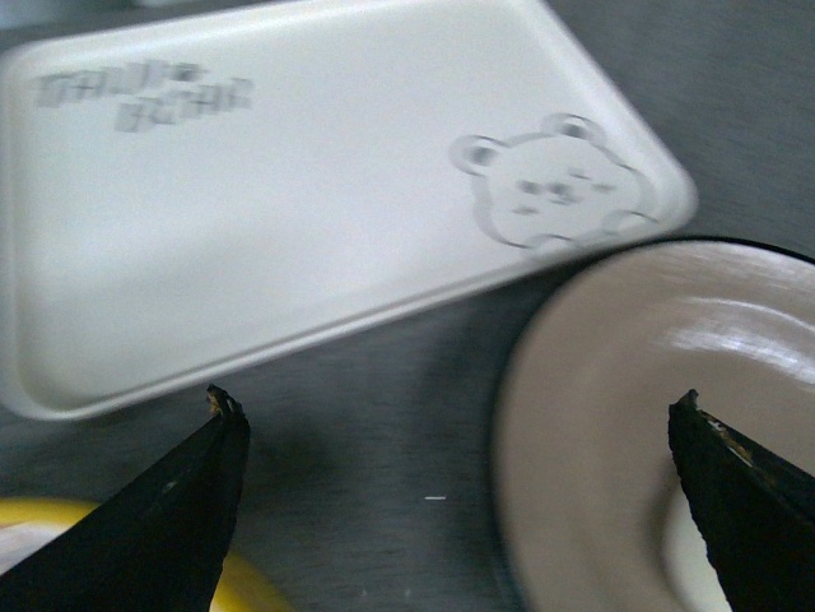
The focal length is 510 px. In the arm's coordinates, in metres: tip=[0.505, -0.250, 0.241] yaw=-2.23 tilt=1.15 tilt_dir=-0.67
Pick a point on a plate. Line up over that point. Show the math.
Plate: pixel (666, 319)
Where the gripper would land: (410, 553)
Gap right in the image: about 0.118 m
Gap up in the image: about 0.097 m
Image right, in the arm's axes = (cos(yaw), sin(yaw)) = (cos(-2.23), sin(-2.23)) = (-0.612, -0.790)
Image up, in the arm's axes = (-sin(yaw), cos(yaw)) = (0.790, -0.612)
Move = gap right * image right + gap up * image up = 0.118 * (-0.612, -0.790) + 0.097 * (0.790, -0.612) = (0.004, -0.153) m
Goal = tip + move = (0.505, -0.250) + (0.004, -0.153) = (0.509, -0.403) m
Distance to move = sqrt(0.004^2 + (-0.153)^2) = 0.153 m
Lined up before the move (within 0.02 m)? 0.153 >= 0.02, so no
